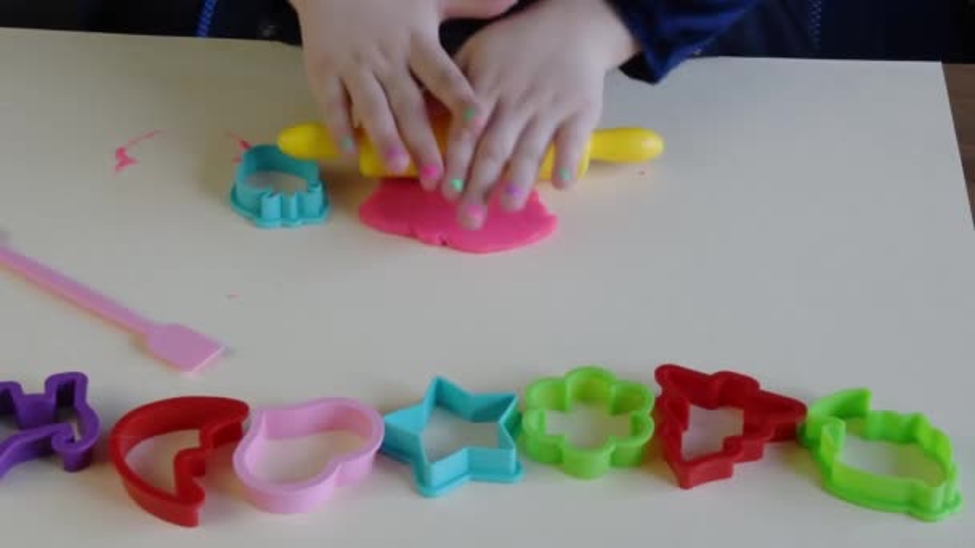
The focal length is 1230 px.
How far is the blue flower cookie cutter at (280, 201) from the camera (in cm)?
62.8
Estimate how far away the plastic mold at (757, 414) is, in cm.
50.5
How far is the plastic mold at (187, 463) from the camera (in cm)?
48.8
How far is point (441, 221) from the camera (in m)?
0.621
